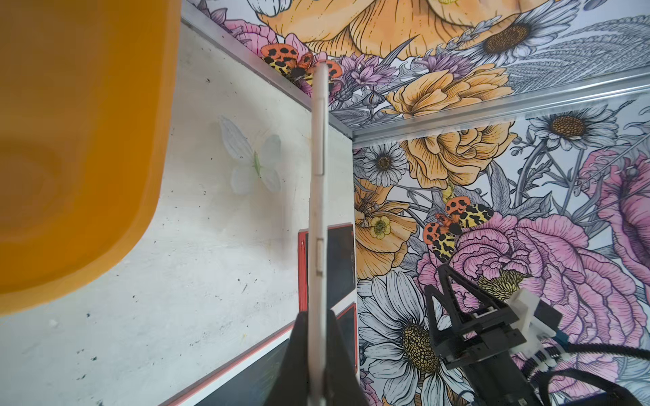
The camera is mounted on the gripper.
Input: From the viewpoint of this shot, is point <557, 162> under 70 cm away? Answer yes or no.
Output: Yes.
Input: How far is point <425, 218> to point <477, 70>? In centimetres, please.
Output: Around 31.8 cm.
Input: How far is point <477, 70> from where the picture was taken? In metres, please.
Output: Around 0.390 m.
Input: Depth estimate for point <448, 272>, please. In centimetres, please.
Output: Around 31.4 cm.
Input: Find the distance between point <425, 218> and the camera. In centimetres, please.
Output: Around 58.0 cm.
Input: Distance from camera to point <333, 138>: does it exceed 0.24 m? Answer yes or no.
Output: Yes.
